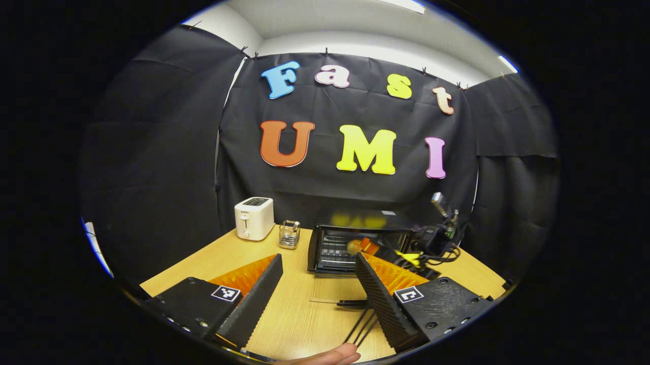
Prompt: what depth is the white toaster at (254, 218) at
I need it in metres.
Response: around 0.547 metres

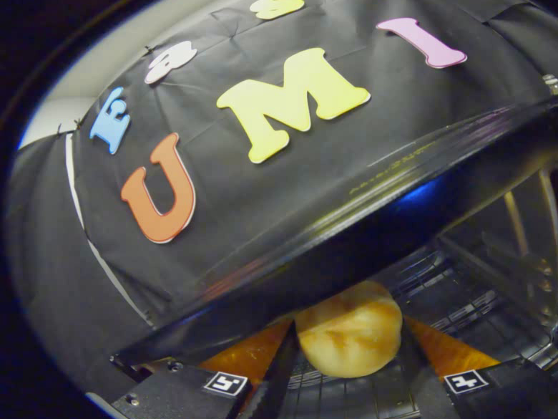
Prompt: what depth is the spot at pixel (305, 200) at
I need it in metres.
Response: around 0.527 metres

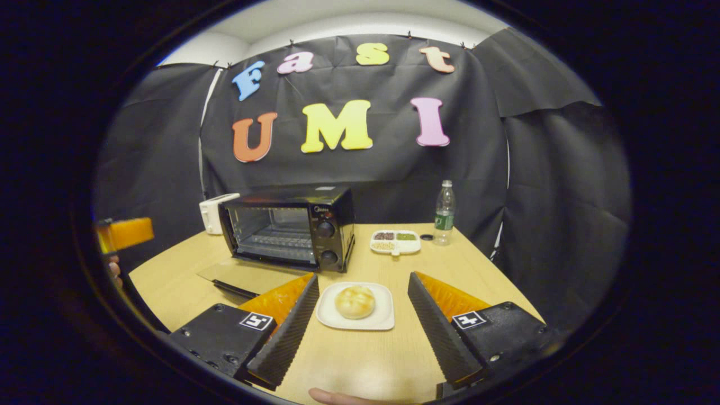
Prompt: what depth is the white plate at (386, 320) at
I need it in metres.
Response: around 0.247 metres

